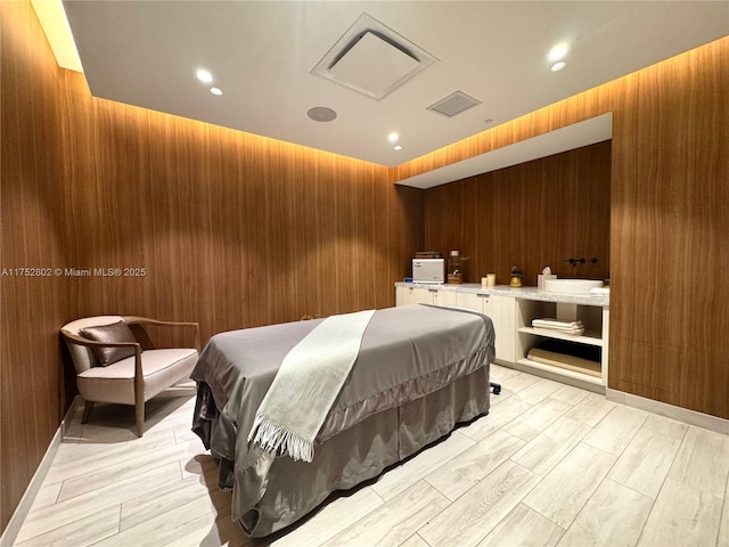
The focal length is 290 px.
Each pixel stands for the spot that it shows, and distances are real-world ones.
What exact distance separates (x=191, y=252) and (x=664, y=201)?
4056mm

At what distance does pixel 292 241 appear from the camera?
3520 mm

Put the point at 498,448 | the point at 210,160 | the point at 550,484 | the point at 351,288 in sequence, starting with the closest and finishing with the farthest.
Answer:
the point at 550,484 → the point at 498,448 → the point at 210,160 → the point at 351,288

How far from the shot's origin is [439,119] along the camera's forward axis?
2.68 meters

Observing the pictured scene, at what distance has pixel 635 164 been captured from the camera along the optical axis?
2271 mm

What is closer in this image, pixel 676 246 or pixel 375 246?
pixel 676 246

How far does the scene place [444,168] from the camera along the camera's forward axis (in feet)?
12.1

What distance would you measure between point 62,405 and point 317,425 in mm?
2220

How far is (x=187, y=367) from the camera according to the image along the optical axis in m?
2.48

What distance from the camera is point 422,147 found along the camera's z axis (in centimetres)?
337

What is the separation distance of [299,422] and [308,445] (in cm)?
10

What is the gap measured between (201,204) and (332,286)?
179 centimetres

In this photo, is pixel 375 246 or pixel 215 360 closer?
pixel 215 360

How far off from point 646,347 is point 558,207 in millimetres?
1647

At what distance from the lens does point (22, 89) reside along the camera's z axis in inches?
64.3

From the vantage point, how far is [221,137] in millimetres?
3037

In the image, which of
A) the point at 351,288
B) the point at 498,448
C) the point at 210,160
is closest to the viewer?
the point at 498,448

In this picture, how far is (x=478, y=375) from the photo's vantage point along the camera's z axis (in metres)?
2.24

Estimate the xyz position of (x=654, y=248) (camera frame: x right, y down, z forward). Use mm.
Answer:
(2208, -187, 2193)

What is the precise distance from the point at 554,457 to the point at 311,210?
3274mm

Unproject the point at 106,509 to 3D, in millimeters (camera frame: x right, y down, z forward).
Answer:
(-1304, 1194, 1455)

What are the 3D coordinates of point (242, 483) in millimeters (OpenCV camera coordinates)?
(-490, 841, 1152)

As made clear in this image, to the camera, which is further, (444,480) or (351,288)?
(351,288)
